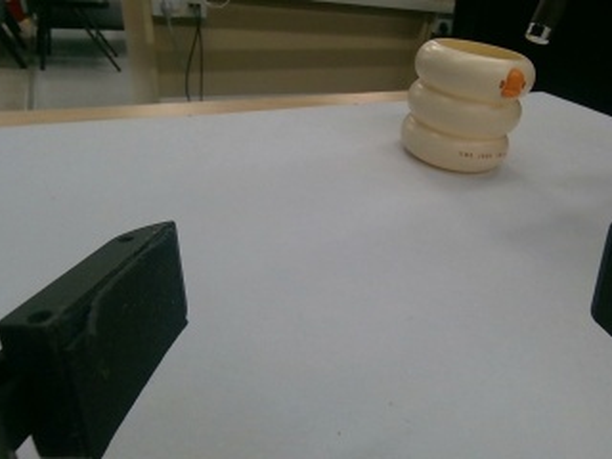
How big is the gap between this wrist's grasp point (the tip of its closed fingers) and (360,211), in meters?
0.186

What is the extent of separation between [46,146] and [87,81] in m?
2.785

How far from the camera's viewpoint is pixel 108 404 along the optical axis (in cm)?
6.8

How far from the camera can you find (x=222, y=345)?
0.188 m

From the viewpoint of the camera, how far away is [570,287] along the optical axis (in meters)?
0.240

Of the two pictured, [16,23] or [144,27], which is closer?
[144,27]

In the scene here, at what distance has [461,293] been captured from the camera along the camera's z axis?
22.9 centimetres

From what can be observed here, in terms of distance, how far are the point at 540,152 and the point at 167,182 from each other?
1.251ft

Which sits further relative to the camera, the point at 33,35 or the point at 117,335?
the point at 33,35

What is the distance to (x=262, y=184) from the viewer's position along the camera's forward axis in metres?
0.317

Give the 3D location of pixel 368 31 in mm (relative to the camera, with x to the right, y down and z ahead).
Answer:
(263, -831, 1721)

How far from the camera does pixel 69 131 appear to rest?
14.20 inches

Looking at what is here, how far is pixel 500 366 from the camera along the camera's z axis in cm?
18.8

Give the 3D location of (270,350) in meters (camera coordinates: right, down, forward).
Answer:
(-0.015, 0.054, 0.187)

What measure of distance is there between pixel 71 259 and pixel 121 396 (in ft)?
0.595

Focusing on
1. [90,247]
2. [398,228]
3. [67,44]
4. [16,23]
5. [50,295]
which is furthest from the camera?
[67,44]

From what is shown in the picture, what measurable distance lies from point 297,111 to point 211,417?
0.368 meters

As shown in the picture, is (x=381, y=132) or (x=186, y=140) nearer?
(x=186, y=140)

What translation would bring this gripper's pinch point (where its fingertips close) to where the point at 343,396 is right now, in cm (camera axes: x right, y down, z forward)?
(-0.5, 6.7, 6.0)

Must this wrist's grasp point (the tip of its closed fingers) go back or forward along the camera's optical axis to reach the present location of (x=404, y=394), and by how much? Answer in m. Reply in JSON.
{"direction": "forward", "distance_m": 0.062}

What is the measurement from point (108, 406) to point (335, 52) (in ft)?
5.962

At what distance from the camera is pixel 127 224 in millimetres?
258

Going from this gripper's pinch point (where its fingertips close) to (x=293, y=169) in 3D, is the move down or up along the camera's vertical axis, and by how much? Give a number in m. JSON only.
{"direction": "up", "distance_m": 0.051}

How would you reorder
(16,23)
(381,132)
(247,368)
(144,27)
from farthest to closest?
(16,23), (144,27), (381,132), (247,368)

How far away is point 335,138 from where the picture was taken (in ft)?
1.337

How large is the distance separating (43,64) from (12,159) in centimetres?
320.9

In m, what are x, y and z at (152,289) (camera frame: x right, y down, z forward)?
(-0.029, 0.011, 0.082)
